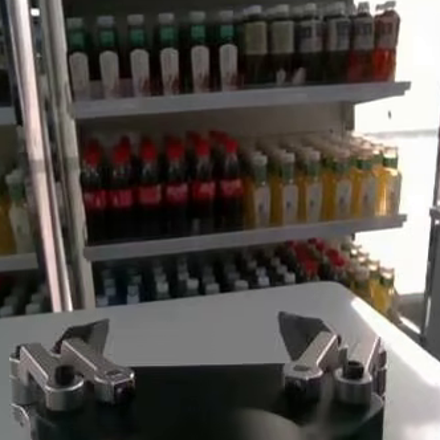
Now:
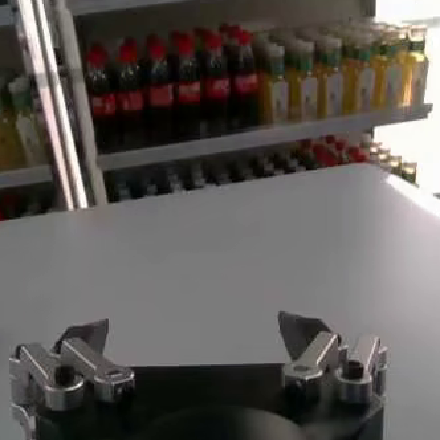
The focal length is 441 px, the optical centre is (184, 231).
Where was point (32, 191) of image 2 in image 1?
[18, 275]
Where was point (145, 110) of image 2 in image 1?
[133, 207]
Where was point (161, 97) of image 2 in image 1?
[149, 196]
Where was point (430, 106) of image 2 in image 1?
[404, 216]
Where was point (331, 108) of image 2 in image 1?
[311, 214]
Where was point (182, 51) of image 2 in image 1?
[172, 154]
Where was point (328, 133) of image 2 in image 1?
[308, 236]
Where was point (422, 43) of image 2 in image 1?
[394, 159]
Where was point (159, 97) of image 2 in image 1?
[148, 196]
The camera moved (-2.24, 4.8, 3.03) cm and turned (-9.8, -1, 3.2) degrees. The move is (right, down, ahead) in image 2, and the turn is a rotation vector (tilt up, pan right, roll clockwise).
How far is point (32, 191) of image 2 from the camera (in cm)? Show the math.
Same point in image 1: (18, 275)
Lens distortion: small
Corrected for the turn = (18, 275) rotated by (9.8, 1, -3.2) degrees = (28, 208)
Shift in y = 208 − 191 = 17 px
Pixels from centre = 208 − 231 = -23 px
Depth = (focal length × move down − pixels from centre × move ahead) / shift = (441 × 4.8 − (-23) × 3.03) / 17 = (2116.8 − (-69.69)) / 17 = 2186.49 / 17 = 128.6 cm
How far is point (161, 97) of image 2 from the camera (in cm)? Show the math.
Same point in image 1: (149, 196)
Lens distortion: small
Corrected for the turn = (149, 196) rotated by (9.8, 1, -3.2) degrees = (152, 120)
Shift in y = 120 − 97 = 23 px
Pixels from centre = 120 − 231 = -111 px
Depth = (focal length × move down − pixels from centre × move ahead) / shift = (441 × 4.8 − (-111) × 3.03) / 23 = (2116.8 − (-336.33)) / 23 = 2453.13 / 23 = 106.7 cm
